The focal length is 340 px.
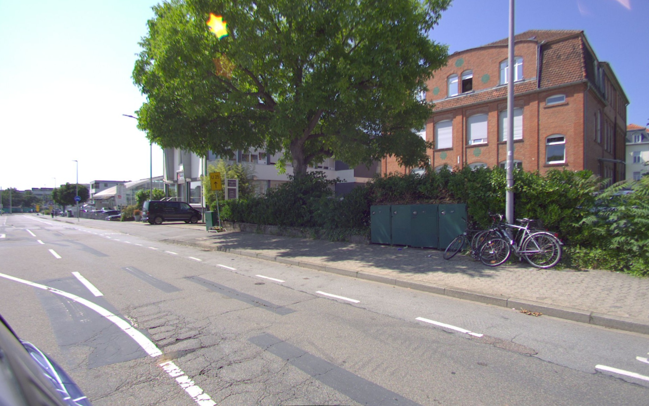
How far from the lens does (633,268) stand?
20.6 feet

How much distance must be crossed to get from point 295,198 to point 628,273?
10845 mm

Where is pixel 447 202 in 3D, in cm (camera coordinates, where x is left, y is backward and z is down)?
(-347, -917, 2)

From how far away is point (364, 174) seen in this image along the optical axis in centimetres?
4220

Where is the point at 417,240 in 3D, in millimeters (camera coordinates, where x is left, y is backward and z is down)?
(-2770, -9511, 1045)

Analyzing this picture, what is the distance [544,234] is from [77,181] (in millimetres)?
66078

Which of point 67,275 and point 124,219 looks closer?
point 67,275

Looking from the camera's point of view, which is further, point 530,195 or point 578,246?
point 530,195

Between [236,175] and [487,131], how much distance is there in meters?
21.5

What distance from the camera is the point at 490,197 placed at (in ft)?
26.6

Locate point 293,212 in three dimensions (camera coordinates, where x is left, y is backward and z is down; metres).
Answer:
(1.04, -13.70, 0.41)

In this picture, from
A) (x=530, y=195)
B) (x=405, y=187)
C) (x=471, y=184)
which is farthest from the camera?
(x=405, y=187)

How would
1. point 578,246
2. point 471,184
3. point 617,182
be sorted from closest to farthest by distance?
point 617,182 < point 578,246 < point 471,184

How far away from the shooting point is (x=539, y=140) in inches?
981

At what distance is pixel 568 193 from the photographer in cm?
705

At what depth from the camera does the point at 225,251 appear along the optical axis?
38.5 feet

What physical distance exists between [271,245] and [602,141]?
31559mm

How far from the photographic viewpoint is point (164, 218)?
28.3m

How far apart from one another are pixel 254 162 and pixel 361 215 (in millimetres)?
28741

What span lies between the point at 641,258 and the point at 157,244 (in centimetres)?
1645

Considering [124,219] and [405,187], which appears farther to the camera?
[124,219]

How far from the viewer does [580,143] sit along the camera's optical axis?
75.8 feet

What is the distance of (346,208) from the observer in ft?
38.2
